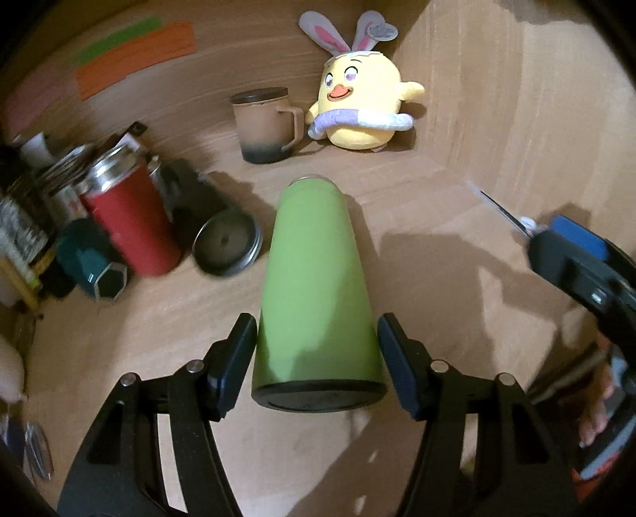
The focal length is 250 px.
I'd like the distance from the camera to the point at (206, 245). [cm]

17.4 centimeters

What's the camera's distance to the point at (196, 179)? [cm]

21.7 centimeters

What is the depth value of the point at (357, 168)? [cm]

34.0 centimeters

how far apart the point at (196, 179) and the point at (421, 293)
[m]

0.236 meters

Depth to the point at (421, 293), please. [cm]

18.4 centimeters

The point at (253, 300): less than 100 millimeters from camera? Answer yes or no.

no

